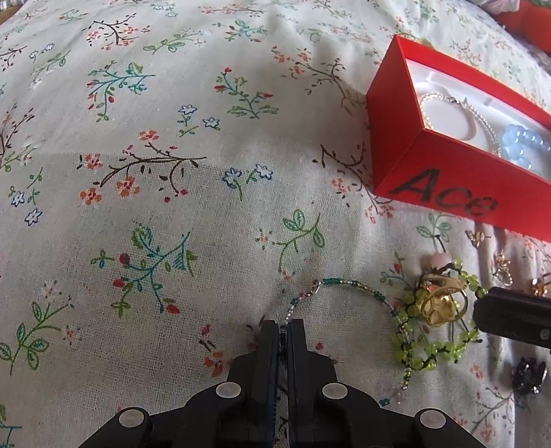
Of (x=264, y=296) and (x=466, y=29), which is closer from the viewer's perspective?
(x=264, y=296)

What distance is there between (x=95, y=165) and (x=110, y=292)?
0.215 feet

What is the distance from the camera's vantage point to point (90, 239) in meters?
0.12

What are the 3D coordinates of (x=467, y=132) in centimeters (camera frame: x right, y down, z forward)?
(12.2, -6.1, 16.5)

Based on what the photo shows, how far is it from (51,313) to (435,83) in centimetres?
25.3

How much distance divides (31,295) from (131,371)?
0.06 metres

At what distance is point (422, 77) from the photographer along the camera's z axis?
0.17 metres

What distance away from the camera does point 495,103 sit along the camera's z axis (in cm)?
17.7

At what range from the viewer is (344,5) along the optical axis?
31.3 centimetres

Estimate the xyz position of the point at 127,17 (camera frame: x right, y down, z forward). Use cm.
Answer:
(-12.8, -17.8, 19.9)

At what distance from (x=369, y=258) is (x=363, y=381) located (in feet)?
0.19

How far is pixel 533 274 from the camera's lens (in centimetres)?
16.0

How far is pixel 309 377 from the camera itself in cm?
8.3

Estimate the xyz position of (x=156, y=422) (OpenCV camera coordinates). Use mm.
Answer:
(-32, 51, 65)

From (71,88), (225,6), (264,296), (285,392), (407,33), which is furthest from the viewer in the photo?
(407,33)

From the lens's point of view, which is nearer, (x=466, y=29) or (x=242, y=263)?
(x=242, y=263)

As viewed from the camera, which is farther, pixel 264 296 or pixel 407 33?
pixel 407 33

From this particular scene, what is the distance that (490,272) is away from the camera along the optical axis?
0.16m

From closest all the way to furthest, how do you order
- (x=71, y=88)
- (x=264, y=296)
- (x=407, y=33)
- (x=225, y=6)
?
1. (x=264, y=296)
2. (x=71, y=88)
3. (x=225, y=6)
4. (x=407, y=33)

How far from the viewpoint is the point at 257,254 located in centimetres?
13.2

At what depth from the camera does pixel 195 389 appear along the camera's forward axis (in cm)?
10.0

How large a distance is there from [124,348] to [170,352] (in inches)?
0.72

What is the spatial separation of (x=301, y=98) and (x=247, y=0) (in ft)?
0.60
